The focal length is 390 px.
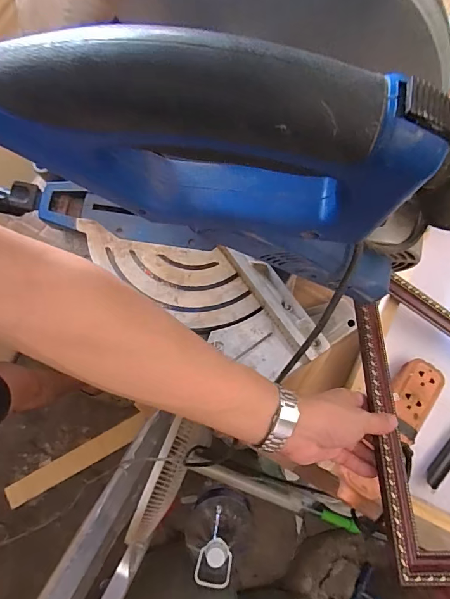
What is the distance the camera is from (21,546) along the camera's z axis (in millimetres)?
1268

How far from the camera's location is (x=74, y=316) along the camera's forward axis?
0.917ft

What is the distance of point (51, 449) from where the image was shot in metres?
1.269

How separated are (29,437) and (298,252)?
126.6cm

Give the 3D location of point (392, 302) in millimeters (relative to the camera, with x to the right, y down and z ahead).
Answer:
(235, 5, 534)

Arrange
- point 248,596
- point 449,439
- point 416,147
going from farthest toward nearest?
point 248,596
point 449,439
point 416,147

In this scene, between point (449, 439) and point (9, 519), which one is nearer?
point (449, 439)

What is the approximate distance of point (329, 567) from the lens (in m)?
1.119

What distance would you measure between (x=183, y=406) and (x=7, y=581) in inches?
52.57

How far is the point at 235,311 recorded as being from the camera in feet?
1.656

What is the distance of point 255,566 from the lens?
3.774 feet

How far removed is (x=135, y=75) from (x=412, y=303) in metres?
0.485

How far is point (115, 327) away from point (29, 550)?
134.3cm

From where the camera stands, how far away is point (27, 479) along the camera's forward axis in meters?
1.240

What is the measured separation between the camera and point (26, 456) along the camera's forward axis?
1.256m

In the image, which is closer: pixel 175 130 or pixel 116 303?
pixel 175 130

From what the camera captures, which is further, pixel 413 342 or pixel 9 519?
pixel 9 519

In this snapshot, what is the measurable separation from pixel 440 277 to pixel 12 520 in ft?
4.471

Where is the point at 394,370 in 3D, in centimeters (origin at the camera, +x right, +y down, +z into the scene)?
(24.6, 10.1, 55.1)

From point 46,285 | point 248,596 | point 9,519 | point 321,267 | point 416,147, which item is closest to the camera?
point 416,147

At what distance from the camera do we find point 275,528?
1.204m

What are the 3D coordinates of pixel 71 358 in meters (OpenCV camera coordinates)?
(-0.109, 0.043, 0.293)

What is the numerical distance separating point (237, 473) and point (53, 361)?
0.878 m
